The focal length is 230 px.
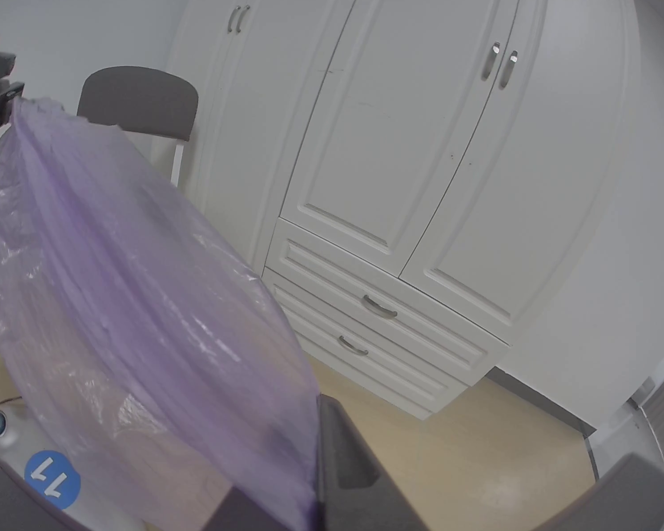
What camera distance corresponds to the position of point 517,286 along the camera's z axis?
0.513 meters

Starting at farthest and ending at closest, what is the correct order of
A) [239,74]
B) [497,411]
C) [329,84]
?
1. [497,411]
2. [239,74]
3. [329,84]

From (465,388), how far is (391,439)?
0.297 m

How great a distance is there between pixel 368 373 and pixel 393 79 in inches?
34.76

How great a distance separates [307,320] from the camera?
30.89 inches

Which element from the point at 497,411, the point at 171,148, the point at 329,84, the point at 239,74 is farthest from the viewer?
the point at 497,411

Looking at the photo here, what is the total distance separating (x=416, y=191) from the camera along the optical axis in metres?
0.546

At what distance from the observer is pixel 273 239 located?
0.730 m

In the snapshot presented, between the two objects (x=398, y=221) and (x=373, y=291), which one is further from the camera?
(x=373, y=291)

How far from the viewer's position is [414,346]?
65.8 centimetres

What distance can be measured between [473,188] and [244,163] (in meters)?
0.662

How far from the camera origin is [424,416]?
733 millimetres

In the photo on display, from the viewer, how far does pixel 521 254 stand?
490 millimetres

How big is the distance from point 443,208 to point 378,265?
0.738ft

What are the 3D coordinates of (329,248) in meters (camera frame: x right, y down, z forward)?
(-0.007, -0.049, 0.671)

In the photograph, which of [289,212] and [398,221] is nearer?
[398,221]

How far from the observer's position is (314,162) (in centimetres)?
61.0

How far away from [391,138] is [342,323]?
1.814 feet

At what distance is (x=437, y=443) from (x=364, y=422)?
31.6 centimetres

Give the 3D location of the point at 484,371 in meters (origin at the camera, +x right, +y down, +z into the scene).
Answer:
(0.469, 0.311, 0.591)

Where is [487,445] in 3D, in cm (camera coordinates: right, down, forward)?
(70.1, 76.0, 72.9)

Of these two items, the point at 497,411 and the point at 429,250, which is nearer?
the point at 429,250

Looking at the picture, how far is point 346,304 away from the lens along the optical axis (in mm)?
705
